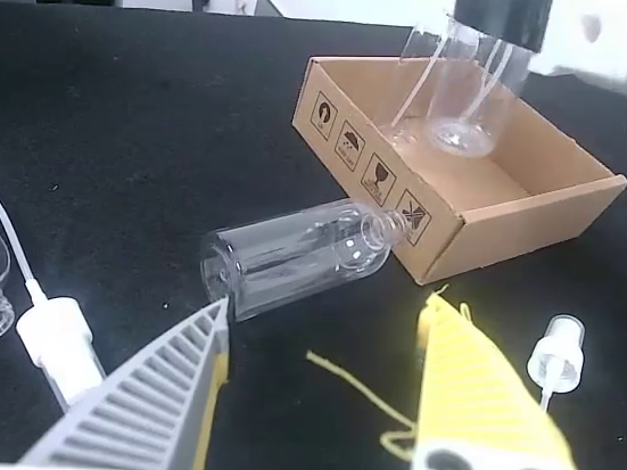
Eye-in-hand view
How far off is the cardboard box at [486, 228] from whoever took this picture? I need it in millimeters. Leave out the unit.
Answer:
268
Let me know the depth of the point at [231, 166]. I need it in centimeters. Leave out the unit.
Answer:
32.5
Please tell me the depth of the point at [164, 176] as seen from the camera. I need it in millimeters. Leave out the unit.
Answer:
301
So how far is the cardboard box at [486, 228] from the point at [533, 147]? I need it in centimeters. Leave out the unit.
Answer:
13.9
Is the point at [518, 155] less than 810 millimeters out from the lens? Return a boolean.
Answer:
True
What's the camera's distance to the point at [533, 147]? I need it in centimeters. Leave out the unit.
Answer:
37.3
